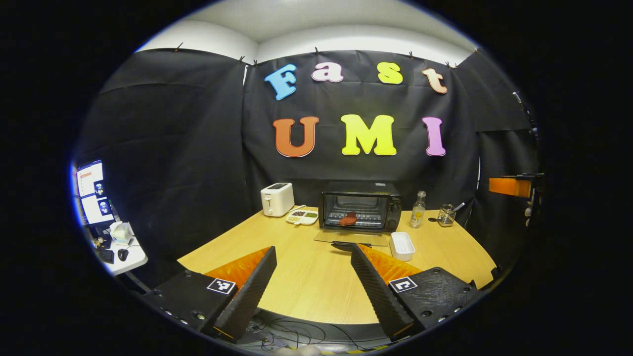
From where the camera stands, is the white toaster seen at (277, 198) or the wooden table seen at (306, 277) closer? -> the wooden table
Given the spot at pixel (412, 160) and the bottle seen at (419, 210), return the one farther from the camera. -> the spot at pixel (412, 160)
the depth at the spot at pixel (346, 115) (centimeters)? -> ~88.4cm
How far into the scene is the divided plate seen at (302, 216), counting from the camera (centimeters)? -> ~76.6cm
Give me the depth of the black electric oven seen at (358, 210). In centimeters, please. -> ~71.9cm
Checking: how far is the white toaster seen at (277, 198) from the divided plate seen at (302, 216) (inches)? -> ~6.3in
